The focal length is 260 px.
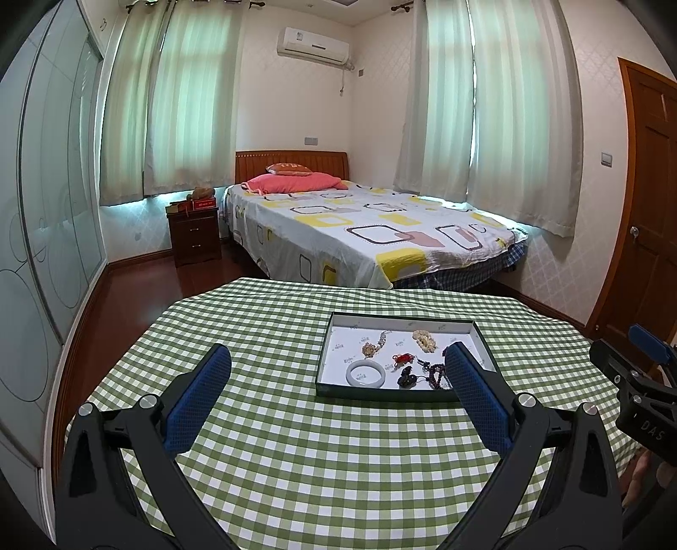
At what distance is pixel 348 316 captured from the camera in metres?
0.563

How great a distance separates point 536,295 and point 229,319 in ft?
6.478

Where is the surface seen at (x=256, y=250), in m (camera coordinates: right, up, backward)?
(-0.538, 0.148, -1.642)

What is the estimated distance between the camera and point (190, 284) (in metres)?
1.736

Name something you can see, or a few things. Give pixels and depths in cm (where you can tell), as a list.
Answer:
- cream bead bracelet (424, 339)
- table (296, 444): 30.5 cm
- red knotted cord (402, 358)
- shallow dark-rimmed tray (477, 336): 50.8 cm
- bed (364, 229): 107.5 cm
- nightstand (195, 237): 198.2 cm

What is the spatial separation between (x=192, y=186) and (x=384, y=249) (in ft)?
6.740

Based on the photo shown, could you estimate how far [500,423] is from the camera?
6.3 centimetres

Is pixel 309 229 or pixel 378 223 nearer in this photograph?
pixel 309 229

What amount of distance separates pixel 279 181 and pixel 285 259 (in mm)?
1198

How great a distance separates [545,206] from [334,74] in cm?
268.3

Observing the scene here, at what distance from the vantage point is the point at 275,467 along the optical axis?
26.6 centimetres

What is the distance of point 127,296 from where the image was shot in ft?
4.893

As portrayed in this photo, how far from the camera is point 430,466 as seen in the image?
26.8 cm

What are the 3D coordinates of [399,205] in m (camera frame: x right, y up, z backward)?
(0.420, 0.469, -1.744)

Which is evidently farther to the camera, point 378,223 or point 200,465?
point 378,223

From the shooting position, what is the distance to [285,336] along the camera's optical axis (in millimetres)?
532

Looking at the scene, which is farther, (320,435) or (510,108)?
(510,108)

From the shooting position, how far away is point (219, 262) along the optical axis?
6.963ft
